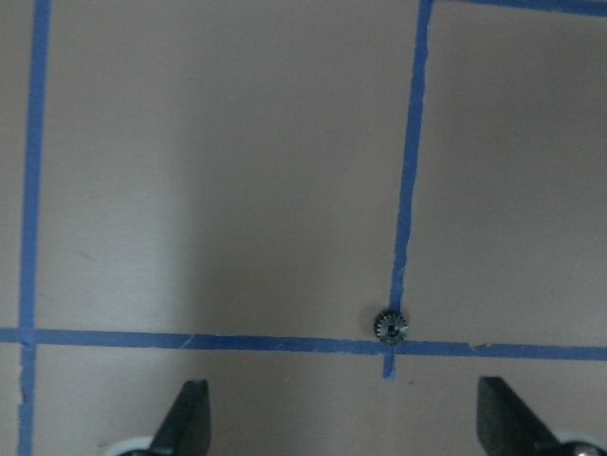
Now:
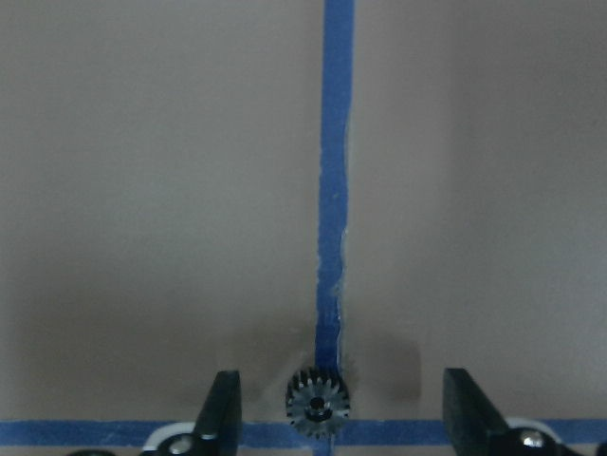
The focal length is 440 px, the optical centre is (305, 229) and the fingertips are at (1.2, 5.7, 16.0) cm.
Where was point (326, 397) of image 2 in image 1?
[395, 323]
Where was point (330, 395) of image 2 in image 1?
[398, 324]
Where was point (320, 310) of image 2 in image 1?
[392, 282]
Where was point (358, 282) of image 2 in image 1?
[413, 269]
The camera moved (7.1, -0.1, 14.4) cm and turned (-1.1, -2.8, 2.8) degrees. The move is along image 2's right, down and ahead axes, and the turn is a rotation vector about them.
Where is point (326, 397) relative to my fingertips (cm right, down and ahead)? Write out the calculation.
In image 1: (395, 323)
Lens distortion: small
Without the rotation = (395, 323) rotated by (1.1, 2.8, -2.8) degrees = (422, 310)
Shift in x = 422 - 326 = 96 px
Pixels from centre = 422 - 305 = 117 px
Depth = (focal length * move right - pixels from centre * move ahead) / shift = (440 * 7.1 - 117 * 14.4) / 96 = (3124 - 1684.8) / 96 = 1439.2 / 96 = 15.0 cm
Right of the camera = (x - centre x) * depth / focal length = (326 - 305) * 15.0 / 440 = 0.7 cm
Down from the camera = (y - centre y) * depth / focal length = (397 - 229) * 15.0 / 440 = 5.7 cm
Offset = (right, down, depth) - fingertips = (0.7, 5.7, 15.0) - (1.2, 5.7, 16.0) = (-0.5, 0.0, -1.0) cm
Between the fingers? yes
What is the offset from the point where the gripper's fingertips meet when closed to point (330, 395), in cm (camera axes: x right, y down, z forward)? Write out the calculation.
In image 1: (398, 324)
Lens distortion: small
Without the rotation = (398, 324) rotated by (1.1, 2.8, -2.8) degrees = (425, 311)
Shift in x = 425 - 330 = 95 px
Pixels from centre = 425 - 305 = 120 px
Depth = (focal length * move right - pixels from centre * move ahead) / shift = (440 * 7.1 - 120 * 14.4) / 95 = (3124 - 1728) / 95 = 1396 / 95 = 14.7 cm
Right of the camera = (x - centre x) * depth / focal length = (330 - 305) * 14.7 / 440 = 0.8 cm
Down from the camera = (y - centre y) * depth / focal length = (395 - 229) * 14.7 / 440 = 5.5 cm
Offset = (right, down, depth) - fingertips = (0.8, 5.5, 14.7) - (1.2, 5.7, 16.0) = (-0.4, -0.2, -1.3) cm
Between the fingers? yes
